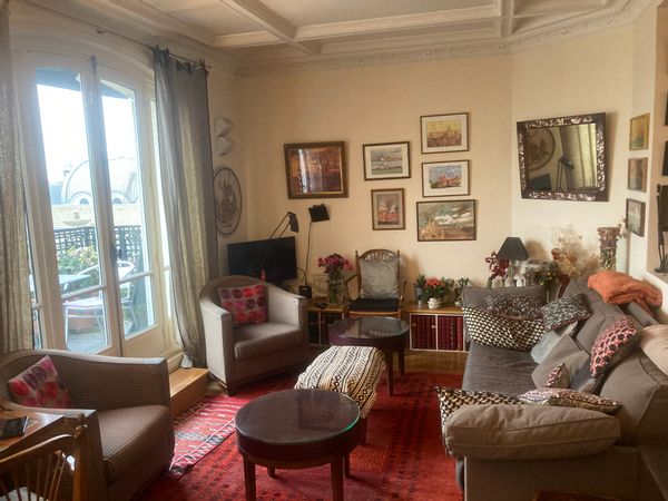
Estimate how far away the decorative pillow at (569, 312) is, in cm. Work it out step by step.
Edges: (542, 321), (588, 305)
Actual size ≈ 33.6 cm
Size in pixels = √((588 − 542)² + (321 − 305)²) = 49 px
Focal length ≈ 540 px
Depth = focal length × actual size / size in pixels = 540 × 33.6 / 49 = 370.3 cm
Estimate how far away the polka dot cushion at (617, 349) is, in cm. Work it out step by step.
Edges: (590, 371), (640, 329)
Actual size ≈ 35.3 cm
Size in pixels = √((640 − 590)² + (371 − 329)²) = 65 px
Depth = focal length × actual size / size in pixels = 540 × 35.3 / 65 = 293.3 cm
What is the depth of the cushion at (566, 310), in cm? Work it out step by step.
Edges: (542, 321), (588, 305)
Actual size ≈ 33.6 cm
Size in pixels = √((588 − 542)² + (321 − 305)²) = 49 px
Depth = focal length × actual size / size in pixels = 540 × 33.6 / 49 = 370.3 cm
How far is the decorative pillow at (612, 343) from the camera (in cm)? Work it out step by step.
Edges: (590, 371), (640, 328)
Actual size ≈ 35.5 cm
Size in pixels = √((640 − 590)² + (371 − 328)²) = 66 px
Depth = focal length × actual size / size in pixels = 540 × 35.5 / 66 = 290.5 cm
